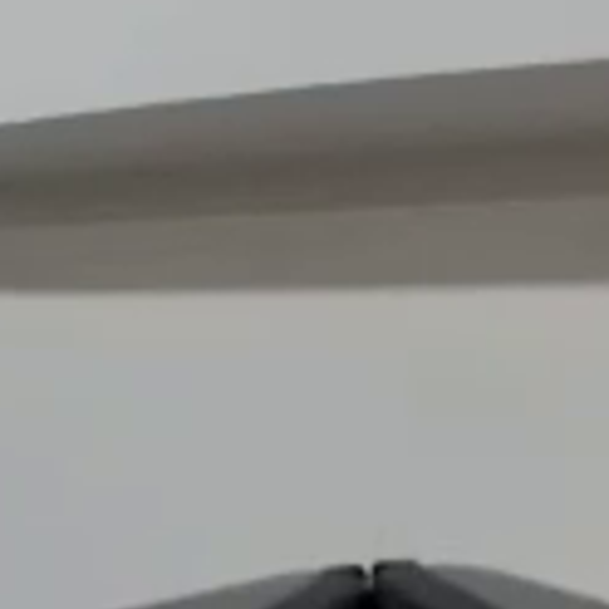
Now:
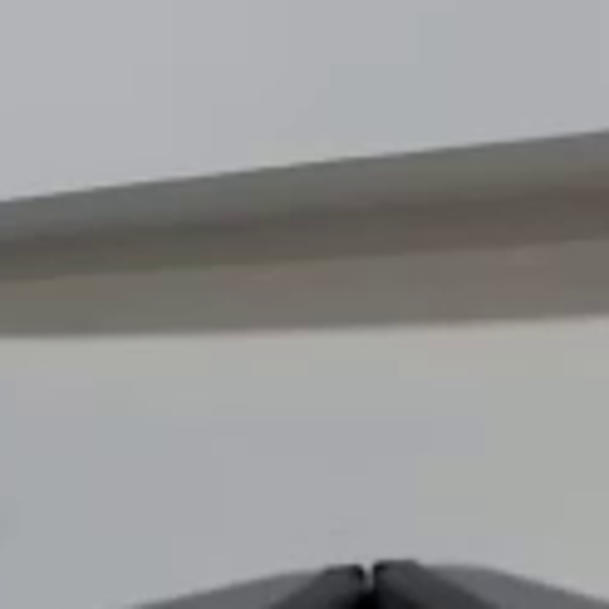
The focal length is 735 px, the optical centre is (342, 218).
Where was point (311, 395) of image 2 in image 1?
[372, 367]
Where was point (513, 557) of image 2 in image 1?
out of view
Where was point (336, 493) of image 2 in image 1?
[402, 487]
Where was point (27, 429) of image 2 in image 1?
[21, 401]
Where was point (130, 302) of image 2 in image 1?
[151, 254]
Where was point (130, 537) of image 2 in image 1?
[142, 534]
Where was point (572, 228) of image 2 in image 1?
out of view
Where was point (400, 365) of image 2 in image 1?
[482, 334]
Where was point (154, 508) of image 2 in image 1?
[173, 500]
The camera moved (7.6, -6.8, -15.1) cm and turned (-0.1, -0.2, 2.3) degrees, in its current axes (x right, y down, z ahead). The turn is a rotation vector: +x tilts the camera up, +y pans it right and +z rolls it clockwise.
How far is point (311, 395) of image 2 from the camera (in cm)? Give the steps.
In image 1: (372, 367)
Lens distortion: small
Corrected for the turn = (372, 367) rotated by (0.1, 0.2, -2.3) degrees = (380, 364)
Shift in x = 380 − 311 = 69 px
Pixels from centre = 380 − 342 = 38 px
Depth = (focal length × move right − pixels from centre × move ahead) / shift = (735 × 7.6 − 38 × (-15.1)) / 69 = (5586 − (-573.8)) / 69 = 6159.8 / 69 = 89.3 cm
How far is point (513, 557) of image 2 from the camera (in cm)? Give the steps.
In image 1: out of view, so can't triangulate
Depth ≈ 74.0 cm
